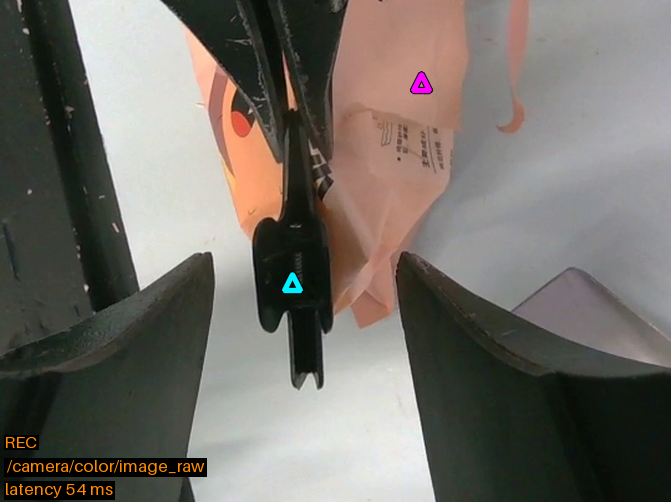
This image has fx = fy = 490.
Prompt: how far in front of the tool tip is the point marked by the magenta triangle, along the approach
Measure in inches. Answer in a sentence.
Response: The remaining forward travel before the fingers are even with the point marked by the magenta triangle is 4.3 in.

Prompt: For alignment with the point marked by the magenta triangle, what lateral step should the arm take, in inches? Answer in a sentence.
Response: In the left-right direction, the point marked by the magenta triangle is displaced from the claw by 2.2 in to the right.

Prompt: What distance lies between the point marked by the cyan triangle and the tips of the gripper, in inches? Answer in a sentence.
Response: From the end effector fingertips to the point marked by the cyan triangle it is 0.4 in.

